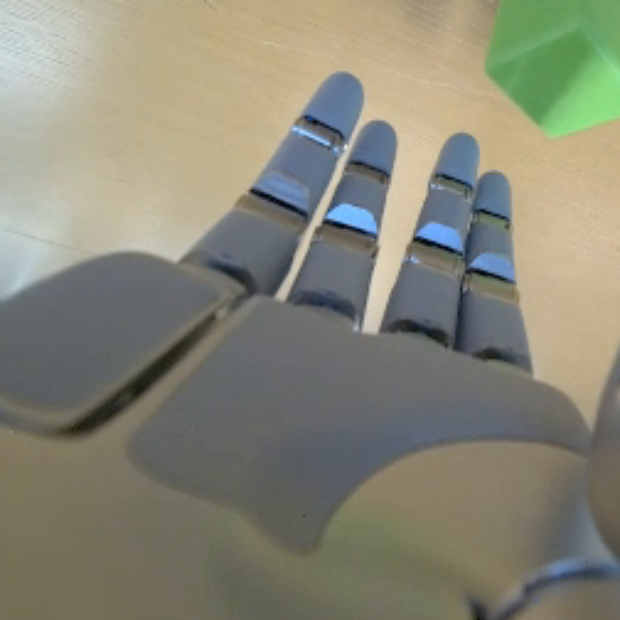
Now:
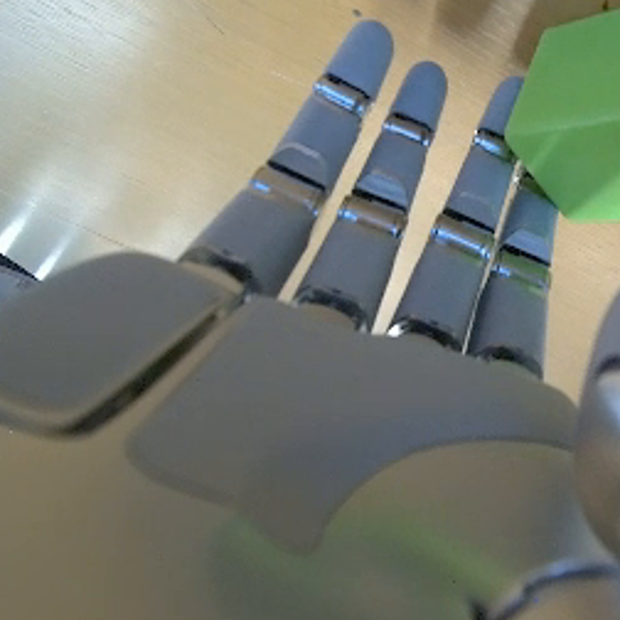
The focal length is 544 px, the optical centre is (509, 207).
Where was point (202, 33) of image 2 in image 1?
[192, 10]
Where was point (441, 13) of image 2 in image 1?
out of view
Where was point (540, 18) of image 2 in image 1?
out of view
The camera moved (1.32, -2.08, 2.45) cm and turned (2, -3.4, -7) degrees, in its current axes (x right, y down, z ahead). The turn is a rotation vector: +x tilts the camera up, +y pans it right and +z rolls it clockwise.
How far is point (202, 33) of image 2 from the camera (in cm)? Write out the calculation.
Same point in image 1: (192, 10)
Lens distortion: small, but non-square pixels can throw off triangulation
Depth ≈ 23.5 cm
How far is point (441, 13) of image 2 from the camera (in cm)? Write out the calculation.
Same point in image 1: out of view, so can't triangulate
Depth ≈ 17.9 cm
